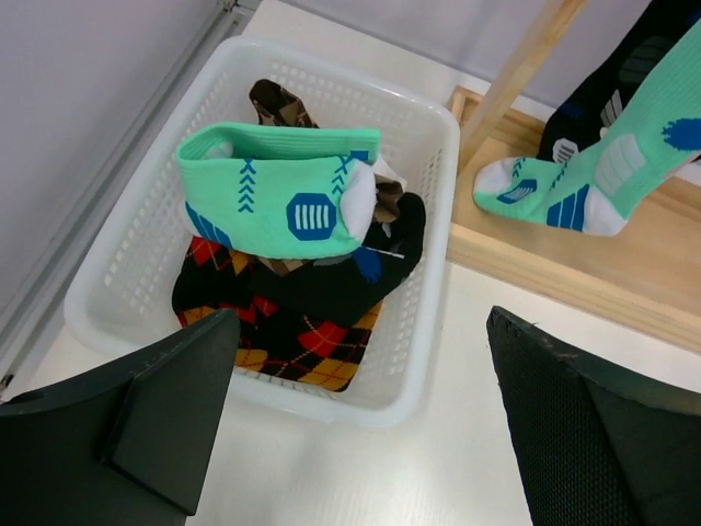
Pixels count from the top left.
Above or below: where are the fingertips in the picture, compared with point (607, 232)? Below
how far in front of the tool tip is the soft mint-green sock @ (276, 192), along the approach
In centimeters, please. Roughly 20.3 cm
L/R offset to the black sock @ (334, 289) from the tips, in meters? Left by 0.022 m
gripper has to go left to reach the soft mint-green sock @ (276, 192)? Yes
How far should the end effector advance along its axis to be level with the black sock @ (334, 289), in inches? Roughly 6.1 in
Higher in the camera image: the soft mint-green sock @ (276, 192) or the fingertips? The soft mint-green sock @ (276, 192)
